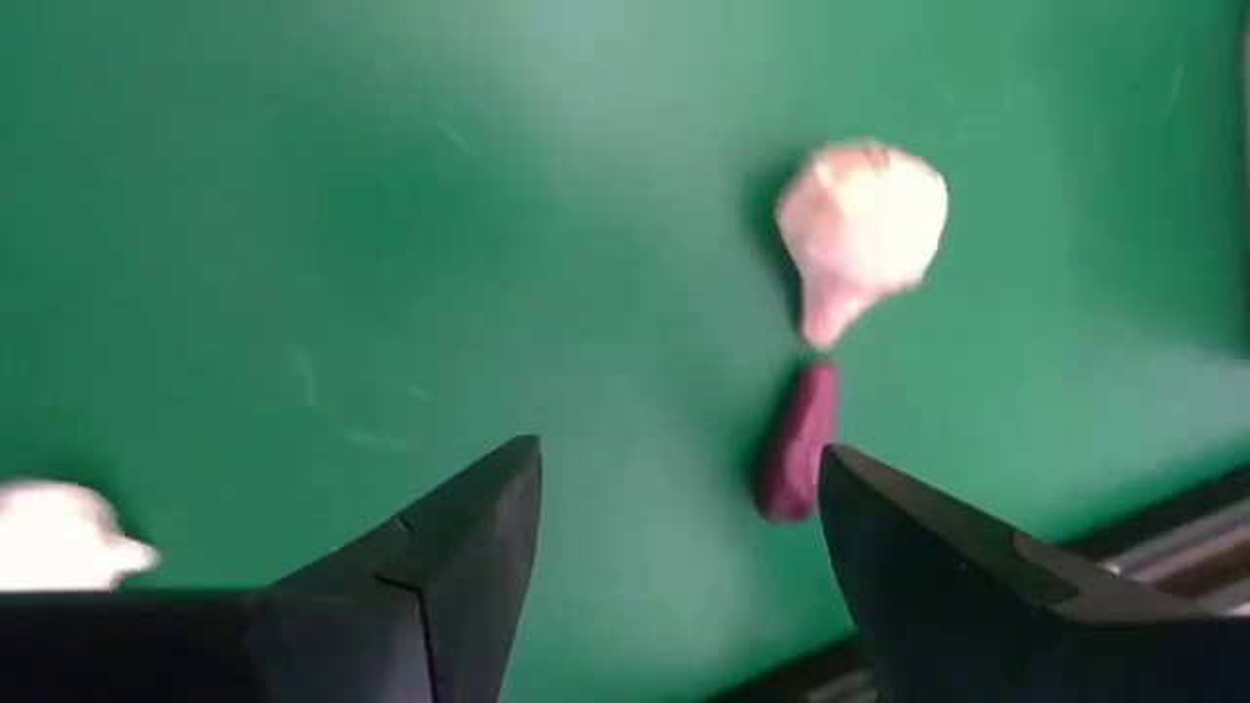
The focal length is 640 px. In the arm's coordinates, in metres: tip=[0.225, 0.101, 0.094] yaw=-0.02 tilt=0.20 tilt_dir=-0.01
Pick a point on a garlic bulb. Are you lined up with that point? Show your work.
Garlic bulb: pixel (858, 221)
Spot straight below the gripper: (600, 309)
Error right in the picture ~ 0.061 m
Error up in the picture ~ 0.031 m
Picture right, in the arm's axes = (cos(yaw), sin(yaw)) = (cos(-0.02), sin(-0.02)) = (1.000, -0.020)
Picture up, in the arm's axes = (-sin(yaw), cos(yaw)) = (0.020, 1.000)
Move = error right * picture right + error up * picture up = 0.061 * (1.000, -0.020) + 0.031 * (0.020, 1.000) = (0.062, 0.030) m
Target = tip + move = (0.225, 0.101) + (0.062, 0.030) = (0.287, 0.131) m
Distance to move = sqrt(0.062**2 + 0.030**2) = 0.069 m
Lined up (within 0.02 m)? 0.069 >= 0.02, so no
